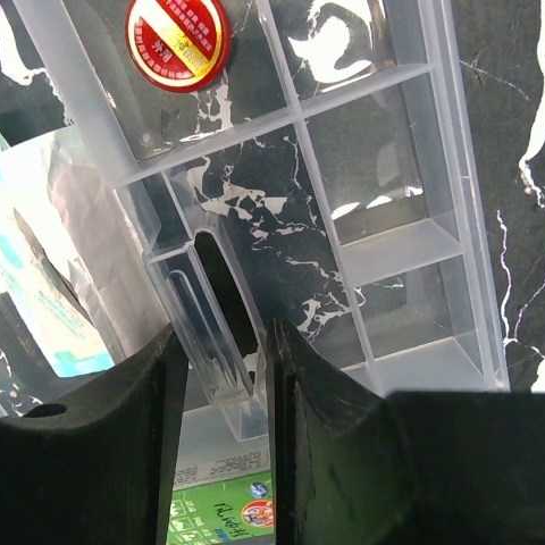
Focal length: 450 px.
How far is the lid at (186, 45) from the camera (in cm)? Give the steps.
Actual size ≈ 2.5 cm
Opposite edges: (128, 45), (229, 45)
Apparent size = 229 − 128 = 101 px
Distance = focal length × actual size / apparent size = 450 × 2.5 / 101 = 11.1 cm
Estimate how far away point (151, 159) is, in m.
0.130
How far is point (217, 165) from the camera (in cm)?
13.1
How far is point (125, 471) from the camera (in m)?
0.077
